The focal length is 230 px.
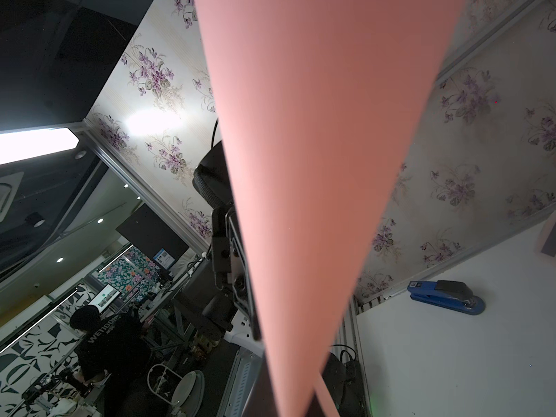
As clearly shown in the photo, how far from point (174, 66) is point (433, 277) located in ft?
2.807

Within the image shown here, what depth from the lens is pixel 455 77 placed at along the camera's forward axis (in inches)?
20.68

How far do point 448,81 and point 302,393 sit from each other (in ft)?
2.231

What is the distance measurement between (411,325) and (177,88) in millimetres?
816

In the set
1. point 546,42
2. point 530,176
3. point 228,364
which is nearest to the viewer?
point 228,364

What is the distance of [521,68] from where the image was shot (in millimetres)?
499

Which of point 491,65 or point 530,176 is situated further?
point 530,176

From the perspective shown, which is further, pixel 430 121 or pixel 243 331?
pixel 430 121

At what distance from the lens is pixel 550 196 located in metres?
0.581

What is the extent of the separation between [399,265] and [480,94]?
458mm

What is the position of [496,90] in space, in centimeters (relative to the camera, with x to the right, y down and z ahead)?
(49.0, -24.7, 52.1)

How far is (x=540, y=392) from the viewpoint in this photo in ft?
1.157

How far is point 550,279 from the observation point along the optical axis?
44.0 cm

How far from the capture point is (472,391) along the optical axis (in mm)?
406

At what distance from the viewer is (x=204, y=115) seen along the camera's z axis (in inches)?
25.21

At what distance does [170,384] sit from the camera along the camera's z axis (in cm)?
144.1

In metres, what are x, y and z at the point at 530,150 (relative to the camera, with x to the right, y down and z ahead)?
(0.601, -0.128, 0.554)

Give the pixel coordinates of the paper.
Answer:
(303, 181)
